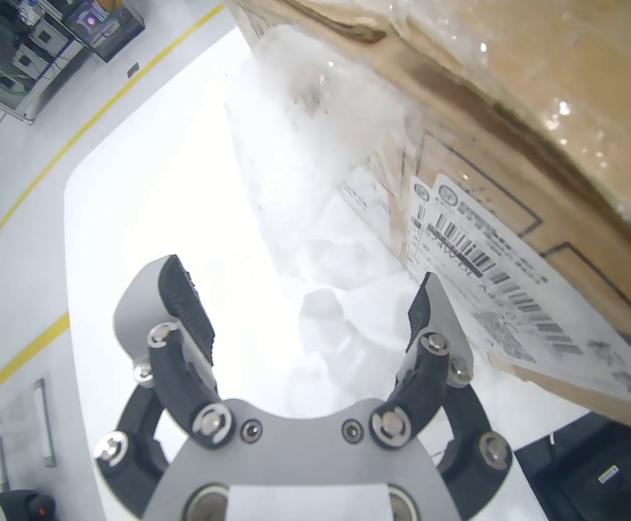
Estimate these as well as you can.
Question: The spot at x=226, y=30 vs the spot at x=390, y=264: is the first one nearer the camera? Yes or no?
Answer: No.

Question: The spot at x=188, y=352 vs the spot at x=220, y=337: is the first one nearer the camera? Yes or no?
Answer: Yes.

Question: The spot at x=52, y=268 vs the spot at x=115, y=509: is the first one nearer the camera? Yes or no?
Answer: No.

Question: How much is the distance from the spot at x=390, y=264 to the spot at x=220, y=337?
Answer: I get 7.0 in.

